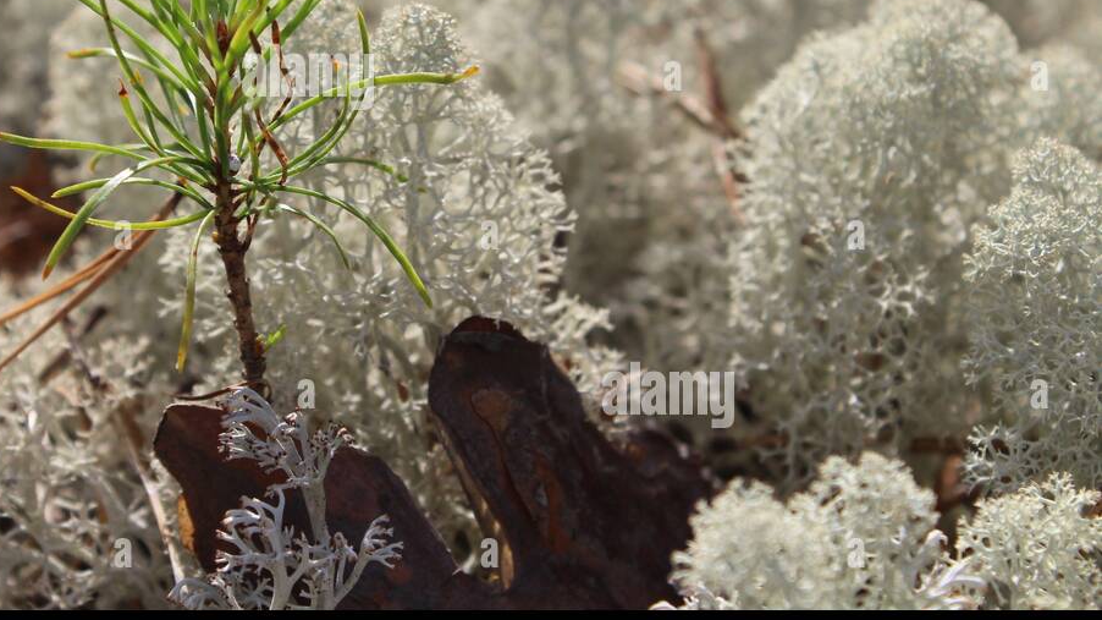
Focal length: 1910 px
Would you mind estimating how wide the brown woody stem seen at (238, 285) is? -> approx. 2 mm
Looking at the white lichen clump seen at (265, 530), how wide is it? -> approx. 20 mm
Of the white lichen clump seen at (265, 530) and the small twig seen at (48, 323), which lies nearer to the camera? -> the white lichen clump
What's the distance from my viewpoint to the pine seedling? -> approx. 186 mm
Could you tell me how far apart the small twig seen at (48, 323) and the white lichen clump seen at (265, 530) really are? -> approx. 43 mm
